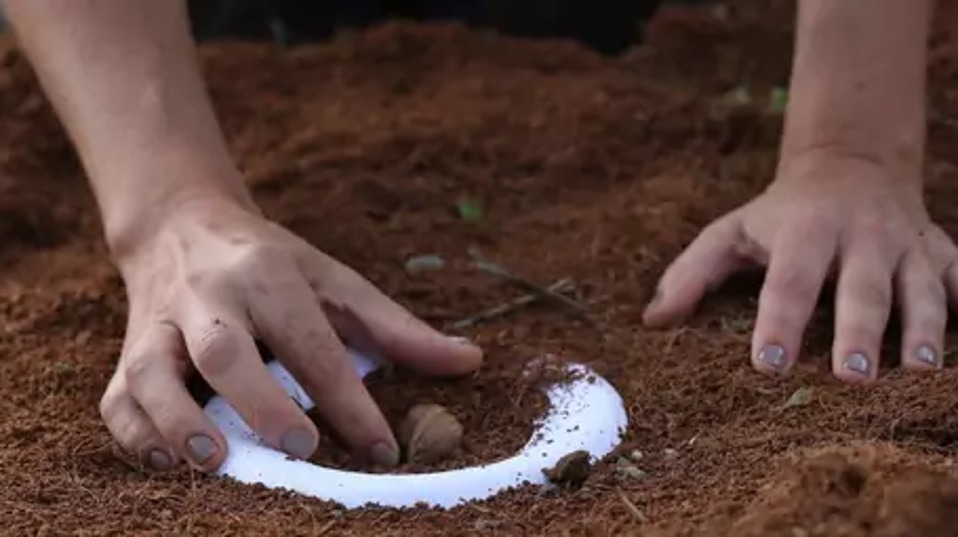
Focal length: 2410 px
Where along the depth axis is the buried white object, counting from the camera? about 847 millimetres
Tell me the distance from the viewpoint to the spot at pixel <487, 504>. about 807 millimetres
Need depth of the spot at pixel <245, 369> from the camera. about 838 millimetres
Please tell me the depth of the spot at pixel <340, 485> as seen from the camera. about 816 millimetres
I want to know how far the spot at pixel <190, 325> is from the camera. about 861 millimetres
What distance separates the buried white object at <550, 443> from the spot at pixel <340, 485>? about 80 millimetres
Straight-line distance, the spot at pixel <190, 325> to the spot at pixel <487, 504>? about 133 millimetres
